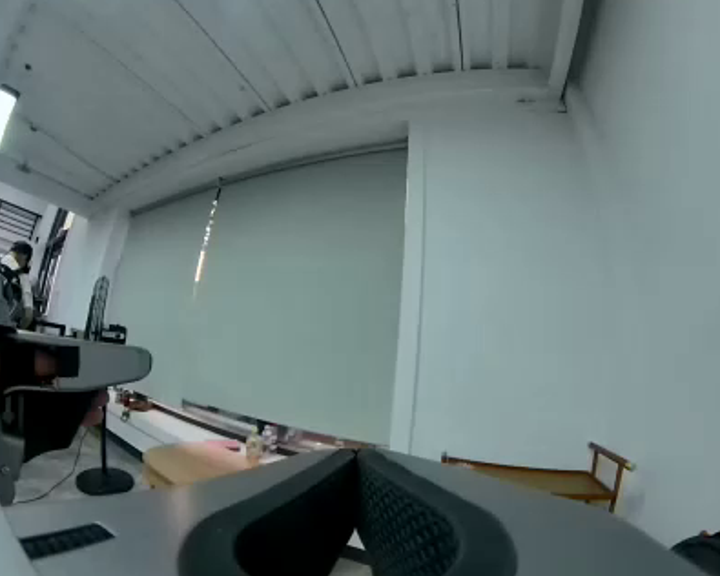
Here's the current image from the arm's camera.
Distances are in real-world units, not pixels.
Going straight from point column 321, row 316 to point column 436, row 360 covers 78 centimetres.
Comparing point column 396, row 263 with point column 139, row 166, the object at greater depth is point column 139, row 166.
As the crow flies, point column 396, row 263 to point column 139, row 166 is 345 centimetres.
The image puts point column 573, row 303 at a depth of 112 centimetres.
